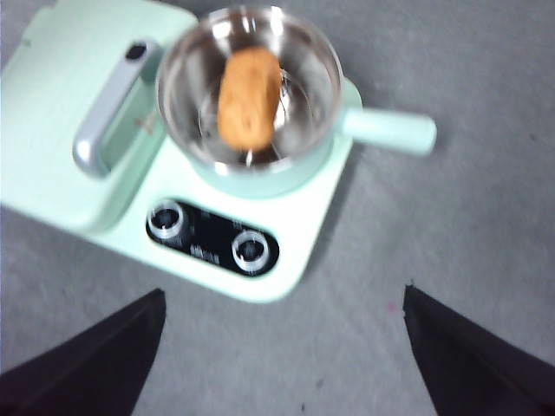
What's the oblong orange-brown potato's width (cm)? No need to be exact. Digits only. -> 5
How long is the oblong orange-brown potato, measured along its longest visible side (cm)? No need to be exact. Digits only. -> 9
